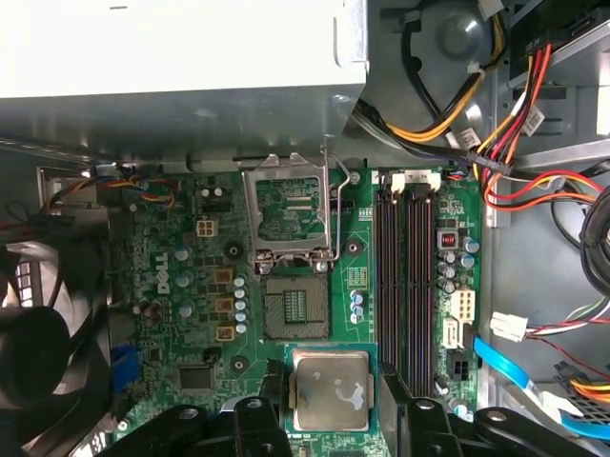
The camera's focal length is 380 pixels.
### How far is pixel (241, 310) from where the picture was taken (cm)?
roughly 23.7 centimetres

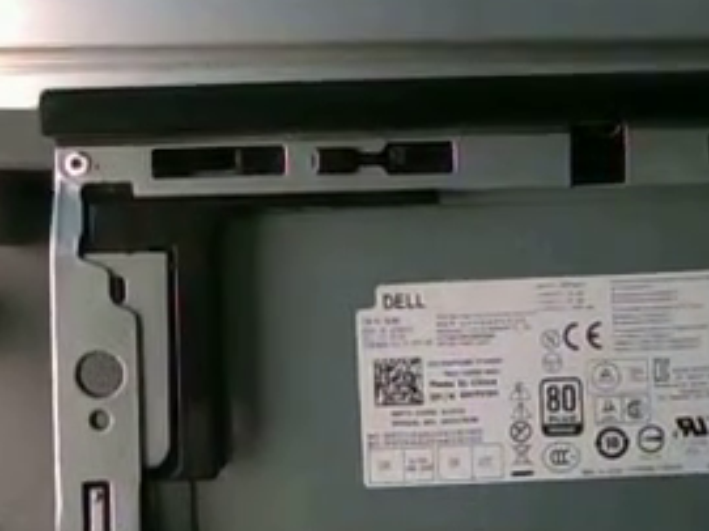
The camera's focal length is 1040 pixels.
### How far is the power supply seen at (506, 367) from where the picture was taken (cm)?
roughly 21.8 centimetres

